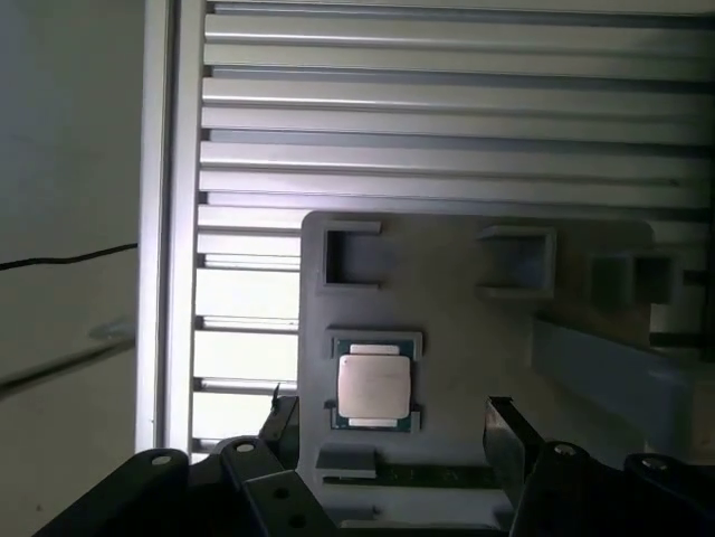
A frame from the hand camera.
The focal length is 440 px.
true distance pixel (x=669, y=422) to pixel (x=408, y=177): 187 mm.
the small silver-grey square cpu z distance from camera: 258 mm.
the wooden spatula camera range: Can't see any wooden spatula.
